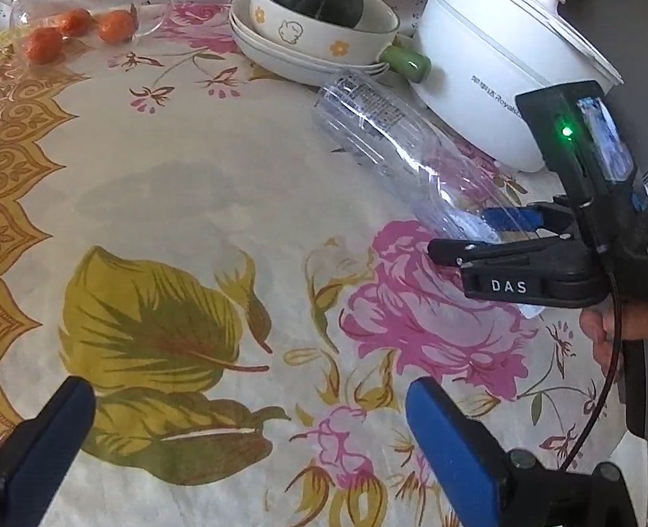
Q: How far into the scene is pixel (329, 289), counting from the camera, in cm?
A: 22.9 cm.
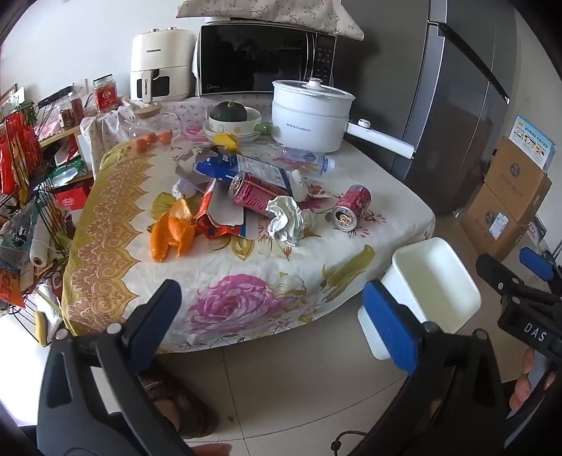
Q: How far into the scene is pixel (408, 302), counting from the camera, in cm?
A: 32.5 cm.
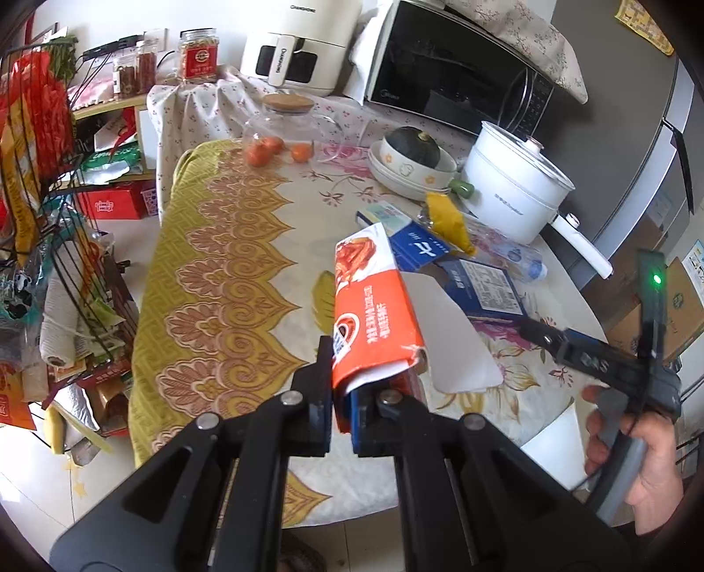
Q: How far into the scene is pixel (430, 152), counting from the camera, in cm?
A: 41.2 cm.
